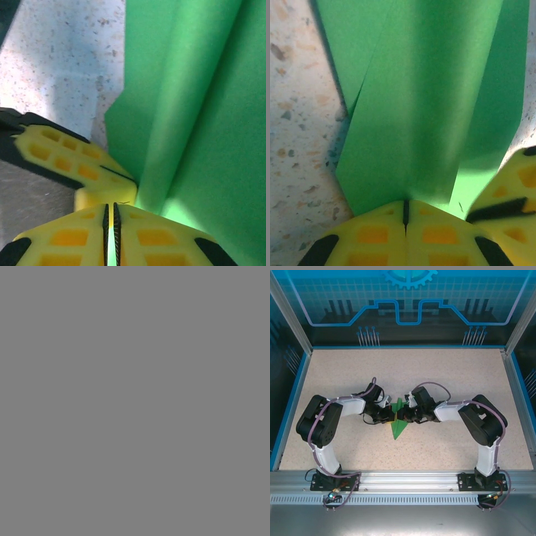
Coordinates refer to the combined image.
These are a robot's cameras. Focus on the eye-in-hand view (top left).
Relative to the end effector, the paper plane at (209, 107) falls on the right.
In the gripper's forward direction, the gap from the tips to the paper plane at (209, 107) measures 1.0 cm.
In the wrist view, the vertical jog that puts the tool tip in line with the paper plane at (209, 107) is 4.4 cm up.
